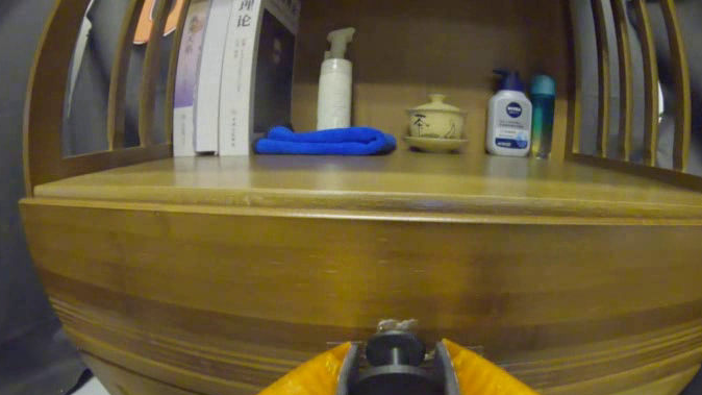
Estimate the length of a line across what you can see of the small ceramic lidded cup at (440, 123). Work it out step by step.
True span ≈ 6.7 cm
Edge pixels: (408, 123), (464, 123)
Span in the image = 464 − 408 = 56 px
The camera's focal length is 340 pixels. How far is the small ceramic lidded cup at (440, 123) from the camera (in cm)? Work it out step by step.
Depth = focal length × true span / span in the image = 340 × 6.7 / 56 = 40.7 cm
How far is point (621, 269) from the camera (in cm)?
14.0
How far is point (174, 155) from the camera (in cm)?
31.8
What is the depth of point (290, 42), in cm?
40.0
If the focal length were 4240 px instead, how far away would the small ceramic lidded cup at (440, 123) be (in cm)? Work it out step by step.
Depth = focal length × true span / span in the image = 4240 × 6.7 / 56 = 507.3 cm
